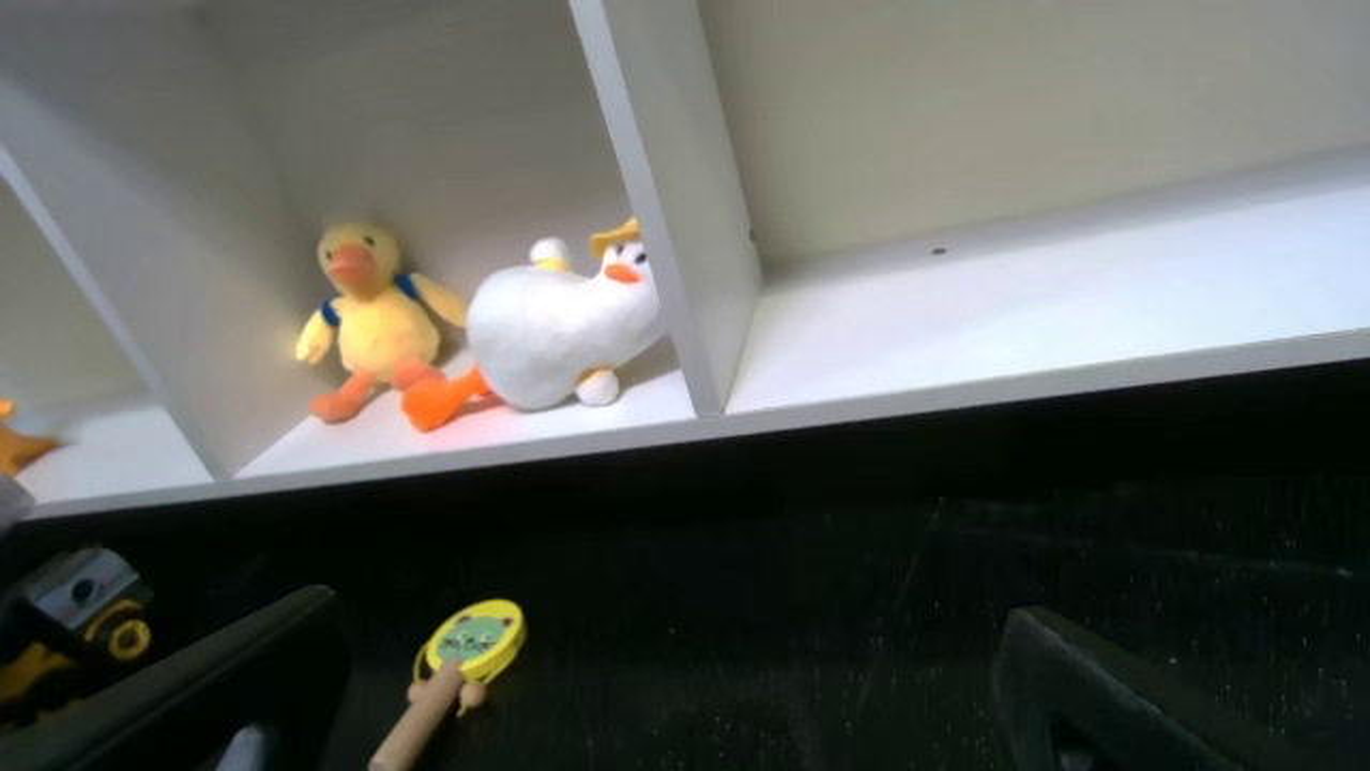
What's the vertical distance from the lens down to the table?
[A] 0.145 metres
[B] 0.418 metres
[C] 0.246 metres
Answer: C
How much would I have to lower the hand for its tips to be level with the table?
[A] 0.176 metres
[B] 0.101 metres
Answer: A
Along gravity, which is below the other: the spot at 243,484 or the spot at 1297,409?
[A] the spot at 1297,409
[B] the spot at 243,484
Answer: A
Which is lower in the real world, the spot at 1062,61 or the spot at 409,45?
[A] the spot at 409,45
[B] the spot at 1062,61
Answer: B
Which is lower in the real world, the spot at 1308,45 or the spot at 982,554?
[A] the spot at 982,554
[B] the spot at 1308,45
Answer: A
